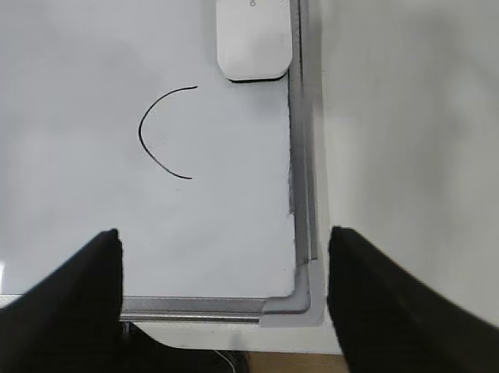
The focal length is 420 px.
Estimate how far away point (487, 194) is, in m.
0.332
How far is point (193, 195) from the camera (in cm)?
34.3
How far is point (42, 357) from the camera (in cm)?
7.4
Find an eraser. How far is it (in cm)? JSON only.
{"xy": [251, 30], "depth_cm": 35.5}
